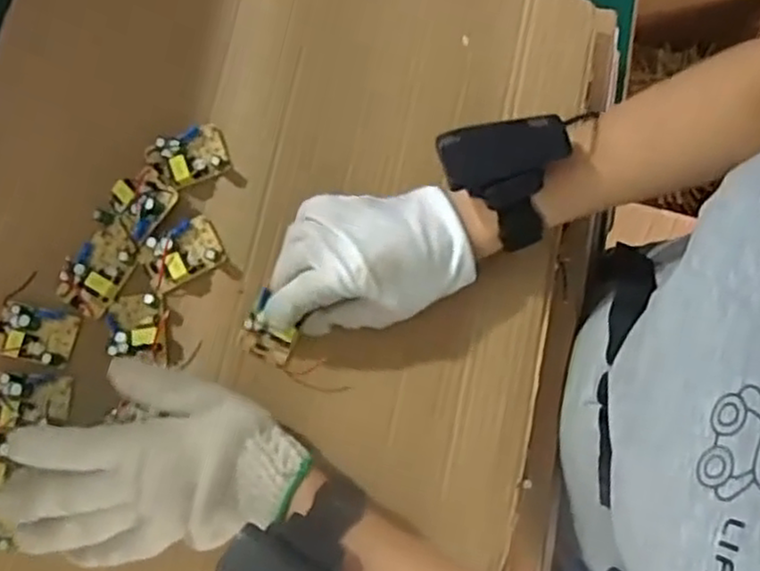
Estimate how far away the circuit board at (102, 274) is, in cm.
46.6
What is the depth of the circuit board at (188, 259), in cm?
46.8
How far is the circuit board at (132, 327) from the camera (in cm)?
45.9
